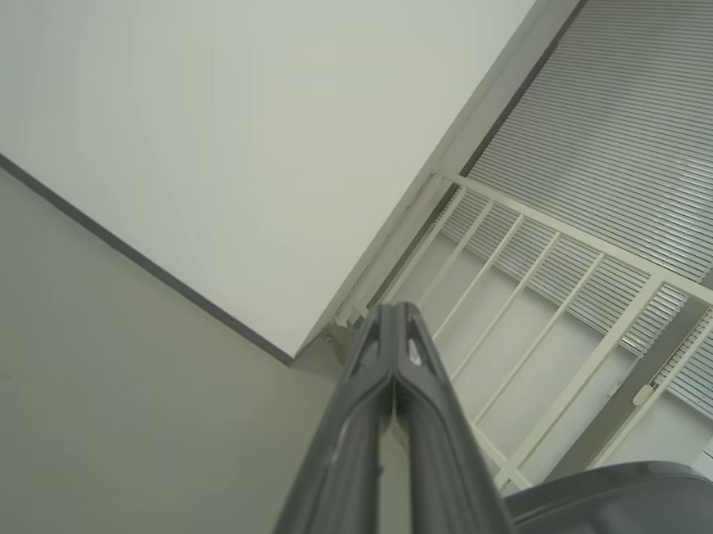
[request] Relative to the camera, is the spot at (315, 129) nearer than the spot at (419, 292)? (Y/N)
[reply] Y.
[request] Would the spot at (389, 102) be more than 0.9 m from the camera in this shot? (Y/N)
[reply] Y.
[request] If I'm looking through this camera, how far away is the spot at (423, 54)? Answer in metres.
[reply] 1.30 m.
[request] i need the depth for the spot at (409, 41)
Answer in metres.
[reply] 1.30 m.
